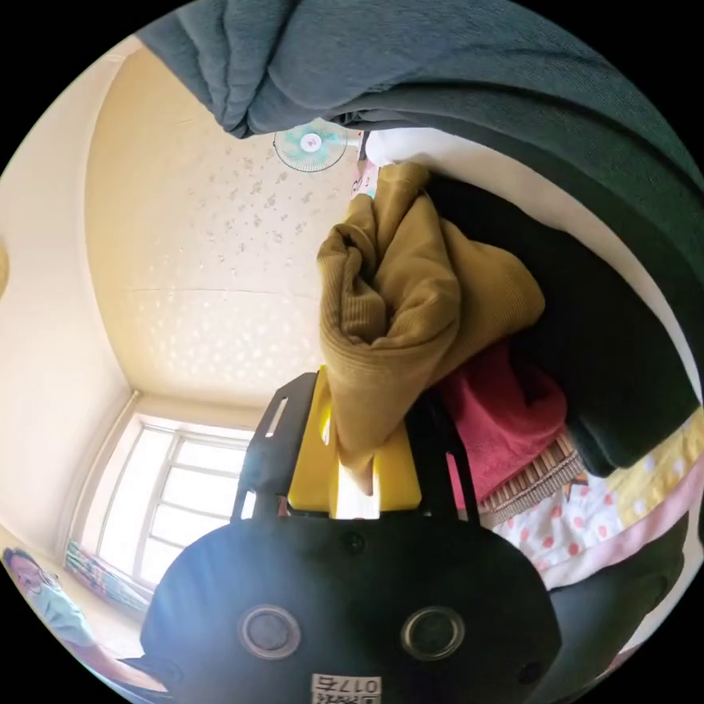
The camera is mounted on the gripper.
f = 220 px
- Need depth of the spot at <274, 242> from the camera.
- The depth is 162.0 cm.
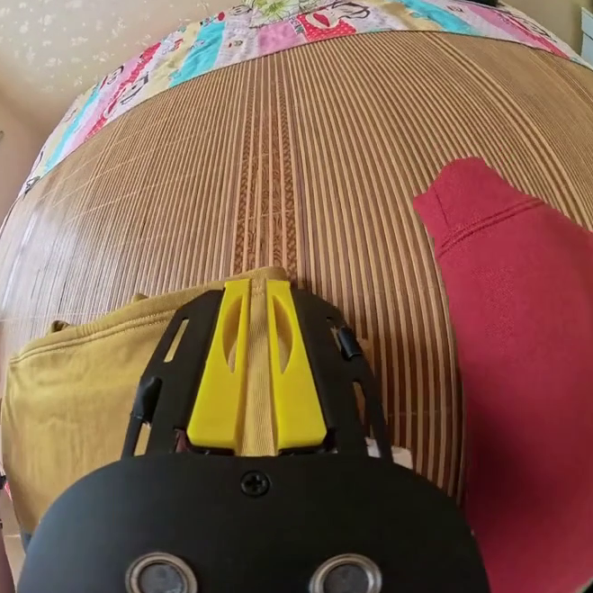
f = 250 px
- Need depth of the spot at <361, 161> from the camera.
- The depth is 24.3 cm.
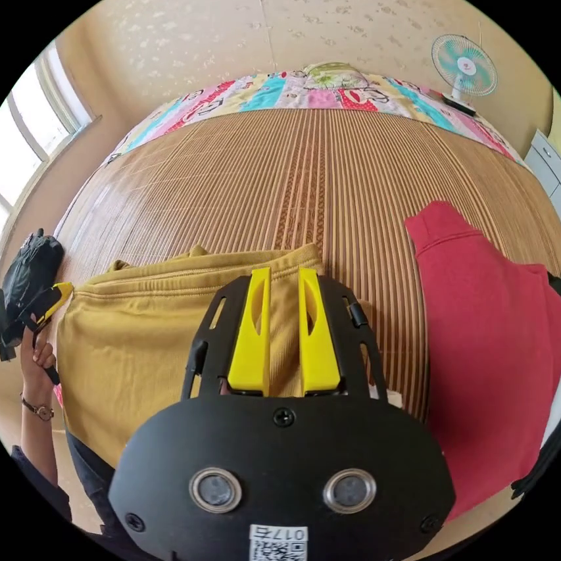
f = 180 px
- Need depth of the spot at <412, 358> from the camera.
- The depth is 15.9 cm.
